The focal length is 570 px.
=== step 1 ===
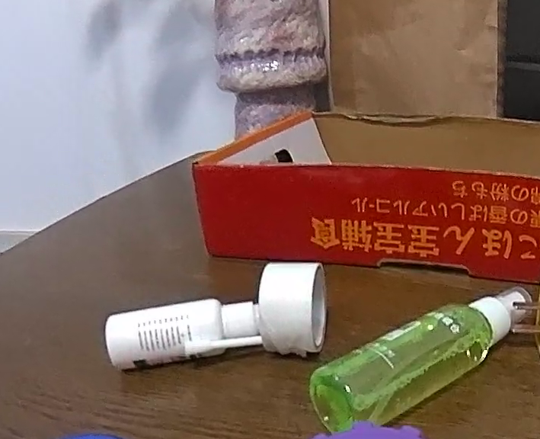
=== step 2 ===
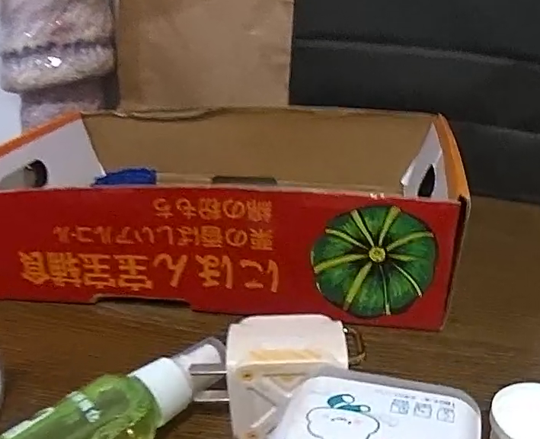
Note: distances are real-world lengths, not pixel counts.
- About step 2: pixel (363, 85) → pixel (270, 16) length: 13 cm.
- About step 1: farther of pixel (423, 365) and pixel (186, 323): Pixel (186, 323).
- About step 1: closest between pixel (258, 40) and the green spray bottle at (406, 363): The green spray bottle at (406, 363).
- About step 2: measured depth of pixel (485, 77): 46 cm.
